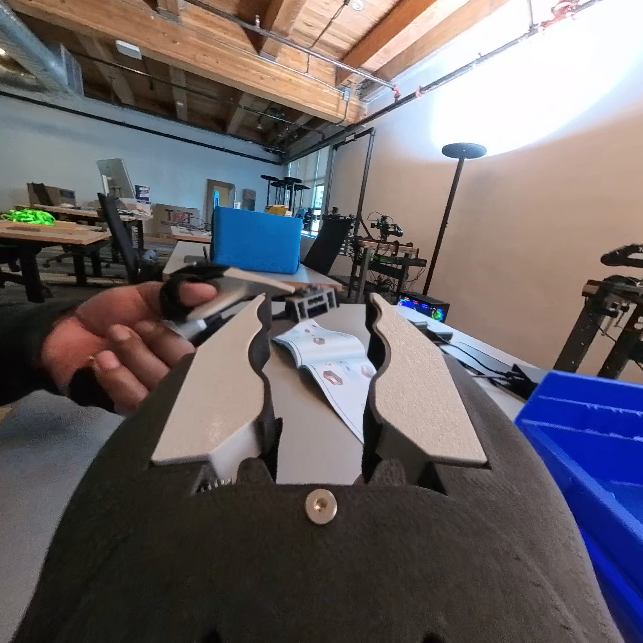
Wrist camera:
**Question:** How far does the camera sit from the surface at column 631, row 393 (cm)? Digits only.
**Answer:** 24

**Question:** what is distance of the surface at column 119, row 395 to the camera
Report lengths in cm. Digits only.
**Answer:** 18

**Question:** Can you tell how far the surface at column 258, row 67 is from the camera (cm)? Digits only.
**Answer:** 383

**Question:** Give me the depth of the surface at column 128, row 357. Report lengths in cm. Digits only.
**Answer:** 19

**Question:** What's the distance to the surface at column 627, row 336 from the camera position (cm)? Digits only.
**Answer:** 156

